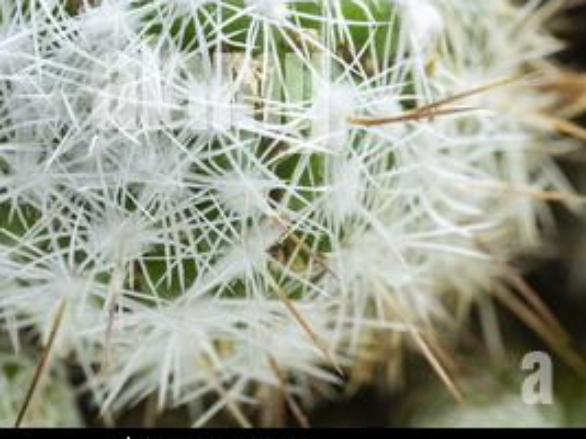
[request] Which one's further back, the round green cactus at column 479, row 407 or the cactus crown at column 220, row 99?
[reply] The round green cactus
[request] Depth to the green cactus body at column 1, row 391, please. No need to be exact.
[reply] 15 centimetres
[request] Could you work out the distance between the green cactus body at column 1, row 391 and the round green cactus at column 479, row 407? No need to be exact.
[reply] 4 centimetres
